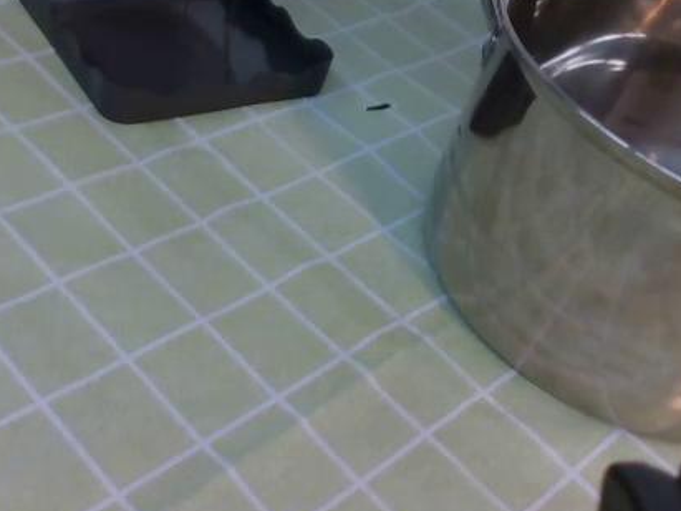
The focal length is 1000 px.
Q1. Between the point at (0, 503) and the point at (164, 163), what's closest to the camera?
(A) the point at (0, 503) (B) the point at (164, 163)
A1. (A) the point at (0, 503)

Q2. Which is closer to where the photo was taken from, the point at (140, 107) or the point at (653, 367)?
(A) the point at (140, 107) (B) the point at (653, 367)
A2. (B) the point at (653, 367)

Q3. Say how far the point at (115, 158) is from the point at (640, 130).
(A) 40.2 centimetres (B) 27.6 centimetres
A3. (B) 27.6 centimetres

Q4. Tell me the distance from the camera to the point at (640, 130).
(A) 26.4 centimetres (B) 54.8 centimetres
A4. (B) 54.8 centimetres

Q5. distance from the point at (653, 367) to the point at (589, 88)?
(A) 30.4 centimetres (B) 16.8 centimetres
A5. (B) 16.8 centimetres

